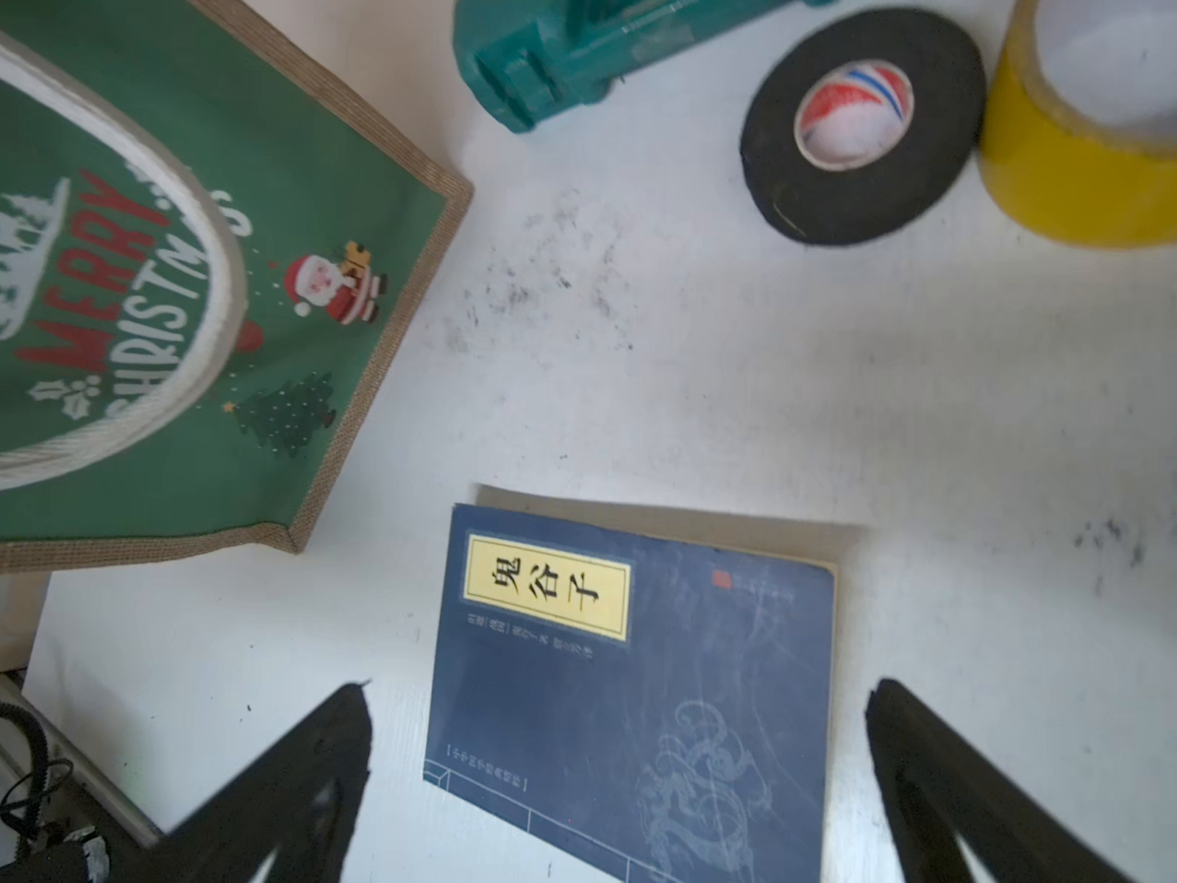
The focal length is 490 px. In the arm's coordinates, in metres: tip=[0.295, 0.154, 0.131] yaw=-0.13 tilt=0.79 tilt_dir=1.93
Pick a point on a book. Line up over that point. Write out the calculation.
Book: pixel (632, 700)
Going straight down, the gripper lands at: (731, 632)
Gap right in the image ≈ -0.044 m
Gap up in the image ≈ -0.029 m
Image right, in the arm's axes = (cos(yaw), sin(yaw)) = (cos(-0.13), sin(-0.13)) = (0.992, -0.130)
Image up, in the arm's axes = (-sin(yaw), cos(yaw)) = (0.130, 0.992)
Move = gap right × image right + gap up × image up = -0.044 × (0.992, -0.130) + (-0.029) × (0.130, 0.992) = (-0.047, -0.023) m
New position = tip + move = (0.295, 0.154) + (-0.047, -0.023) = (0.248, 0.131) m
Distance to move = √((-0.047)² + (-0.023)²) = 0.052 m
Lined up before moving (within 0.02 m)? 0.052 ≥ 0.02, so no
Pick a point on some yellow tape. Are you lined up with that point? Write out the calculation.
Yellow tape: pixel (1089, 185)
Going straight down, the gripper lands at: (731, 632)
Gap right in the image ≈ 0.119 m
Gap up in the image ≈ 0.133 m
Image right, in the arm's axes = (cos(yaw), sin(yaw)) = (cos(-0.13), sin(-0.13)) = (0.992, -0.130)
Image up, in the arm's axes = (-sin(yaw), cos(yaw)) = (0.130, 0.992)
Move = gap right × image right + gap up × image up = 0.119 × (0.992, -0.130) + 0.133 × (0.130, 0.992) = (0.135, 0.116) m
New position = tip + move = (0.295, 0.154) + (0.135, 0.116) = (0.430, 0.270) m
Distance to move = √(0.135² + 0.116²) = 0.178 m
Lined up (within 0.02 m)? 0.178 ≥ 0.02, so no
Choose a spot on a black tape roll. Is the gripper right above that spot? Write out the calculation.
Black tape roll: pixel (848, 200)
Going straight down, the gripper lands at: (731, 632)
Gap right in the image ≈ 0.053 m
Gap up in the image ≈ 0.155 m
Image right, in the arm's axes = (cos(yaw), sin(yaw)) = (cos(-0.13), sin(-0.13)) = (0.992, -0.130)
Image up, in the arm's axes = (-sin(yaw), cos(yaw)) = (0.130, 0.992)
Move = gap right × image right + gap up × image up = 0.053 × (0.992, -0.130) + 0.155 × (0.130, 0.992) = (0.073, 0.147) m
New position = tip + move = (0.295, 0.154) + (0.073, 0.147) = (0.368, 0.301) m
Distance to move = √(0.073² + 0.147²) = 0.164 m
Lined up (within 0.02 m)? 0.164 ≥ 0.02, so no
